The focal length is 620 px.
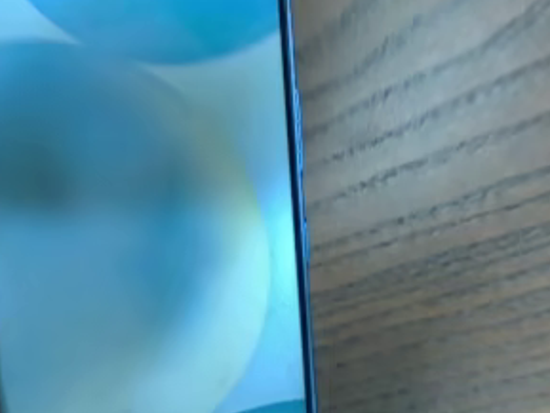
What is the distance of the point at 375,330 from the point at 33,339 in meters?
0.080

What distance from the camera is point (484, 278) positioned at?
148 millimetres

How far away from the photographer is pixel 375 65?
14.1 centimetres

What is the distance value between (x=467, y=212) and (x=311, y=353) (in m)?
0.050

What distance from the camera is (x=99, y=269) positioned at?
0.137 metres

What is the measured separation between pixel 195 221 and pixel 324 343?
0.045 meters

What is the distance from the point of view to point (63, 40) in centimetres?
13.2

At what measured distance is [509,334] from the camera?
5.91 inches

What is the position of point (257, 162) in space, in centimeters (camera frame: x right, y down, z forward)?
(-0.3, -0.9, 13.4)

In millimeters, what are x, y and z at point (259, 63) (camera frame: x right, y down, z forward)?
(-3, -30, 131)

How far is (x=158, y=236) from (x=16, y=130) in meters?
0.037

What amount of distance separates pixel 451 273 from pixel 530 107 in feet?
0.141

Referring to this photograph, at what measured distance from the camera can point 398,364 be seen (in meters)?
0.152

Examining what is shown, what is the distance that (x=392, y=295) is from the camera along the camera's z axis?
0.149 metres

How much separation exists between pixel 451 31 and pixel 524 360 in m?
0.082

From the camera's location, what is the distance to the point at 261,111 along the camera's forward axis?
13.2cm

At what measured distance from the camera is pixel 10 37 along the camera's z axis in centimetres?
13.2

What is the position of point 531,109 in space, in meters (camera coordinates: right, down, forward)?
(0.060, -0.023, 0.142)
